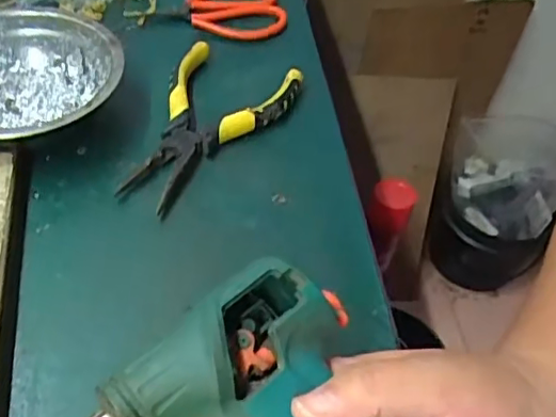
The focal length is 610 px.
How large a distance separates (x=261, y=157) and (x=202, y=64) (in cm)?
9.4

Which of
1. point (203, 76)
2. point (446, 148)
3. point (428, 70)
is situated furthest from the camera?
point (446, 148)

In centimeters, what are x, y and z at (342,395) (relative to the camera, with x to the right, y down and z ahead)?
(2.2, 6.4, 21.4)

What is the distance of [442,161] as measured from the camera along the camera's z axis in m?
1.07

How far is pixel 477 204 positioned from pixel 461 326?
26.4 cm

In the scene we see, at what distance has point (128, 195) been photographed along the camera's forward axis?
0.35 meters

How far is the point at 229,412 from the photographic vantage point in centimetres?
21.6

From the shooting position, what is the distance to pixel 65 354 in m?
0.29

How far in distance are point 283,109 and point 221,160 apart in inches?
2.27

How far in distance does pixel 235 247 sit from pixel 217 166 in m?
0.06

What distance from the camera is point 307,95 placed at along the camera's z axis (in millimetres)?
425

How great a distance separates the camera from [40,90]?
376 mm

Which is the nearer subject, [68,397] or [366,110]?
[68,397]

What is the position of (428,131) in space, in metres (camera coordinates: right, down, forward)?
(0.241, -0.125, 1.028)

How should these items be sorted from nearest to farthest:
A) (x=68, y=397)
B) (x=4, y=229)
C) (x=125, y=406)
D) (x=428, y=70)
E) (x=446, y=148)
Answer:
(x=125, y=406) → (x=68, y=397) → (x=4, y=229) → (x=428, y=70) → (x=446, y=148)

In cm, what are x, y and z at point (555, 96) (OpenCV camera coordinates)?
(43.1, -17.6, 101.5)

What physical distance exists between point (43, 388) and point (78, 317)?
0.04m

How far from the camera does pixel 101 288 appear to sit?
31.6cm

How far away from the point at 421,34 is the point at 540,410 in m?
0.74

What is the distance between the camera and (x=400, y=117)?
1.00m

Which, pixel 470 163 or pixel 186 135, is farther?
pixel 470 163

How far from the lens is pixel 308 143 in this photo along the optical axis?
409mm

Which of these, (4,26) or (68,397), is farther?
(4,26)
